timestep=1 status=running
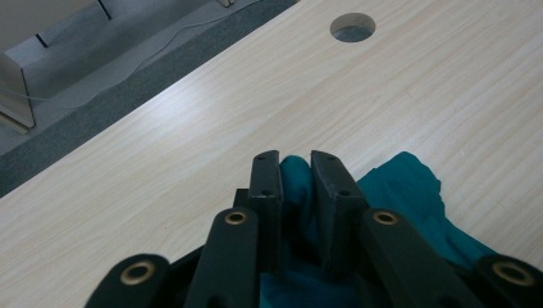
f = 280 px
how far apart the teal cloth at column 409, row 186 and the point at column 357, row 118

That's roughly 0.081 m.

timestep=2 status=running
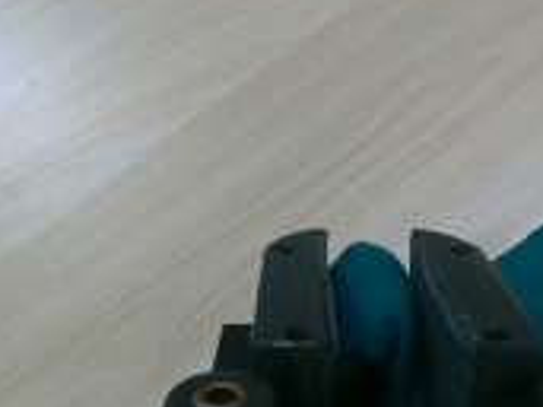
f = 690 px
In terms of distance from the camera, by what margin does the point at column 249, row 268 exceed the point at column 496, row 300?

Something like 0.117 m.

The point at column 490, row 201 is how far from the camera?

It's roughly 0.197 m from the lens.

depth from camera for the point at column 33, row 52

About 0.269 m.

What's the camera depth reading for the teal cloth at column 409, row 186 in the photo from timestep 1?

It's 0.201 m away.

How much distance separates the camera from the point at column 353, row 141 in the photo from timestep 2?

I'd say 0.218 m.

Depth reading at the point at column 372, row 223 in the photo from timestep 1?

Estimated at 0.068 m.

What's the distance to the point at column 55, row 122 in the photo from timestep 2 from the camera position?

Its depth is about 0.248 m.

